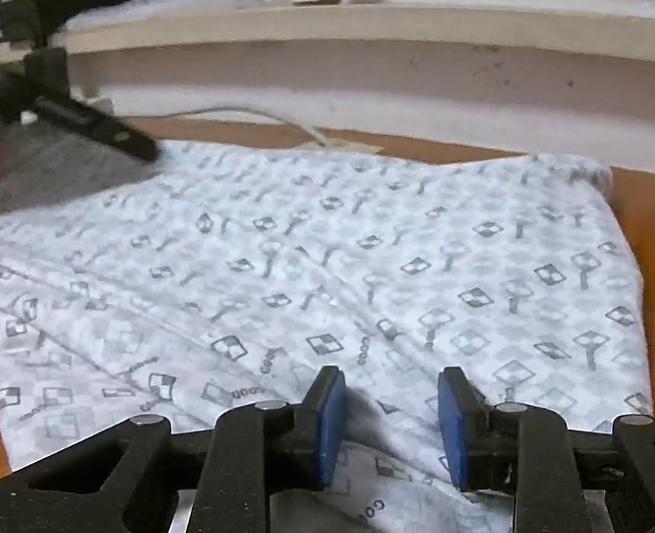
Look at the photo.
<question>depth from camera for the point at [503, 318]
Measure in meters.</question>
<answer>It's about 0.170 m away.</answer>
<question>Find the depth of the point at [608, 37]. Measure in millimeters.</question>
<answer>322 mm from the camera.</answer>
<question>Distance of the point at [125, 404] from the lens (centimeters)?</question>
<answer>Close to 14.8 cm.</answer>
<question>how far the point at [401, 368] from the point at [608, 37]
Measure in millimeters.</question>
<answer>Roughly 292 mm in a straight line.</answer>
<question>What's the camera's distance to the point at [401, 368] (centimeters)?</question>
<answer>15.7 cm, roughly.</answer>
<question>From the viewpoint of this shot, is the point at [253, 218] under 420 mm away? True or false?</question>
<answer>True</answer>
